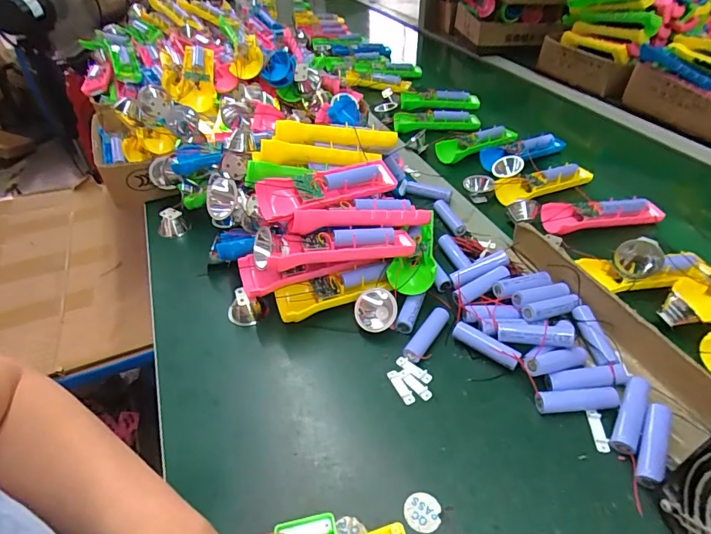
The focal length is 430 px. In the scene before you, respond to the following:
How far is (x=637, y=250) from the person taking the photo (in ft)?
1.520

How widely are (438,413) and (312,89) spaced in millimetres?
519

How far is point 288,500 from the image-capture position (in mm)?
332

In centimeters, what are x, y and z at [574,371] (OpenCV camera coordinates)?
(19.7, 9.4, 38.9)

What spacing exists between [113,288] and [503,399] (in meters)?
0.693

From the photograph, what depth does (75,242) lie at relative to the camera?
897 millimetres

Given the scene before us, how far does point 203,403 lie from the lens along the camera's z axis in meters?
0.396

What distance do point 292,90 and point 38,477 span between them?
1.903 ft

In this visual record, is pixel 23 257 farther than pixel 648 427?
Yes

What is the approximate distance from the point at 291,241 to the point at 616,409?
0.338 meters

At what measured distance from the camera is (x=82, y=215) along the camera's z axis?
953mm

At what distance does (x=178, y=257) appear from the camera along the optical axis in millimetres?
584

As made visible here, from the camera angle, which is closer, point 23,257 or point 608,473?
point 608,473

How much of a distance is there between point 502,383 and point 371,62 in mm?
891

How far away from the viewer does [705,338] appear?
0.400m

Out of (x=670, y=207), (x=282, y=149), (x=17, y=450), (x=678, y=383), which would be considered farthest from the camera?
(x=670, y=207)

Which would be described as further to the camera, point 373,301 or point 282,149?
point 282,149

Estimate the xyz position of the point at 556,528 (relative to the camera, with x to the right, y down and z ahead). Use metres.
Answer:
(0.144, 0.188, 0.311)

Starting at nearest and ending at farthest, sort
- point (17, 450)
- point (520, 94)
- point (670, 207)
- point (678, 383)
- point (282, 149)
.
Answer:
point (17, 450), point (678, 383), point (282, 149), point (670, 207), point (520, 94)

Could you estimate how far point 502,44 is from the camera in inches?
42.45

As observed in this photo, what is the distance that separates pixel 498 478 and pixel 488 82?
1.053 metres

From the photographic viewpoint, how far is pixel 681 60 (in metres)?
0.745

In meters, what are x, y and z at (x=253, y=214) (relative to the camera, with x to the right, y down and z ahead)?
(-0.112, -0.057, 0.473)
